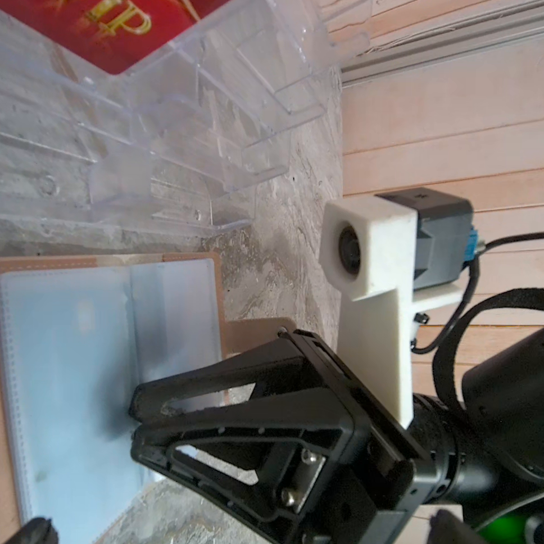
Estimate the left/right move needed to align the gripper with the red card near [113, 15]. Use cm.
left 3.4
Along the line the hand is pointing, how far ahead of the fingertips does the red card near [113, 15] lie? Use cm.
6.3
